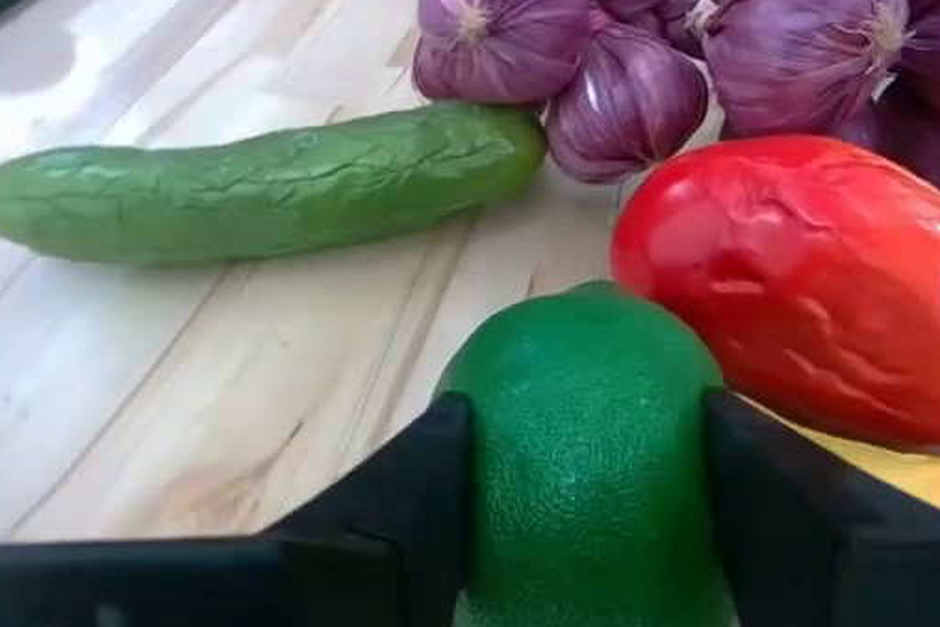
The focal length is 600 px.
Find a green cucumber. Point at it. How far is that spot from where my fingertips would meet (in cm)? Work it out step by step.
Where the fingertips would meet: at (577, 422), depth ≈ 11.0 cm
Green cucumber: at (256, 182), depth ≈ 17.2 cm
Ahead = object depth - fingertip depth = 17.2 - 11.0 = 6.2 cm
Right of the fingertips ≈ -8.6 cm
Down from the fingertips ≈ -5.8 cm
Total distance = sqrt(ahead^2 + right^2 + down^2) = sqrt(6.2^2 + (-8.6)^2 + (-5.8)^2) = 12.1 cm
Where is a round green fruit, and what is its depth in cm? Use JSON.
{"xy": [590, 442], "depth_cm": 9.3}
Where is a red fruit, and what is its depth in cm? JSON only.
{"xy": [850, 294], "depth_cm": 12.6}
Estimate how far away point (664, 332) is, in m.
0.111
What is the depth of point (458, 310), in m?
0.171
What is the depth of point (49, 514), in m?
0.139
